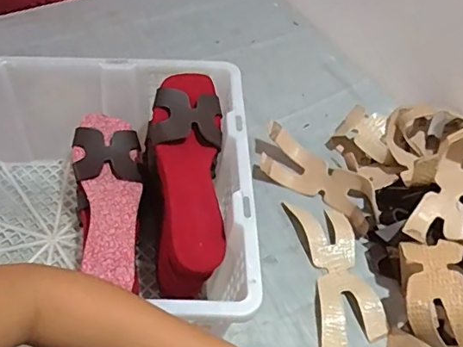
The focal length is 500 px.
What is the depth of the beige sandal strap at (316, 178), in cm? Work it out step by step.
Edge pixels: (260, 155), (370, 225)
Actual span ≈ 18.1 cm
Span in the image = √((370 - 260)² + (225 - 155)²) = 130 px
Distance from the camera = focal length · actual span / span in the image = 500 · 18.1 / 130 = 69.6 cm
